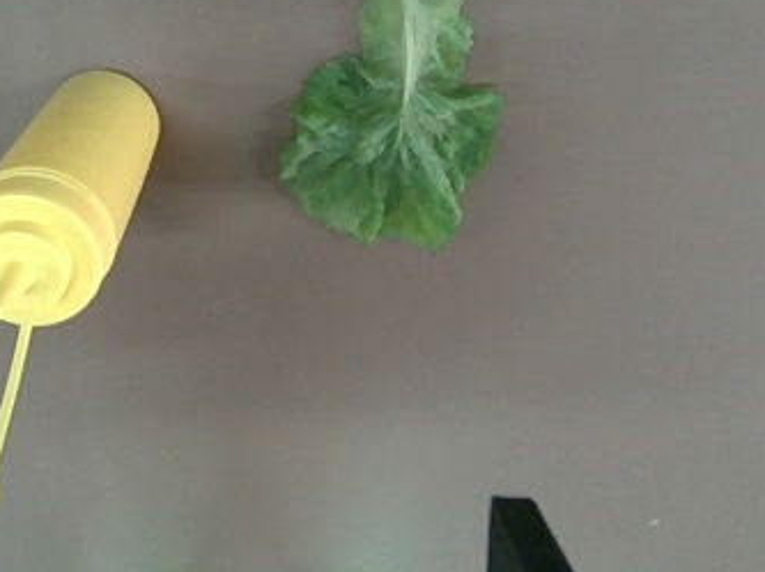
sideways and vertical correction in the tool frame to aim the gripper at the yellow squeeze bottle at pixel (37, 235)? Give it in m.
You'd move 0.087 m to the left and 0.022 m up.
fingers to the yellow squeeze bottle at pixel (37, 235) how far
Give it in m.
Estimated at 0.205 m.
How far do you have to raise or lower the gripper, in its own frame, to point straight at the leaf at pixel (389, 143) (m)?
For the arm to point straight at the leaf at pixel (389, 143), its up/down shift in the gripper's own frame is 0.048 m up.
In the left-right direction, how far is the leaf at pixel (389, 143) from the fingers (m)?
Just about 0.066 m to the right.
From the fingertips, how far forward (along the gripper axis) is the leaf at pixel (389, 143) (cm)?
Around 33.6 cm to go.
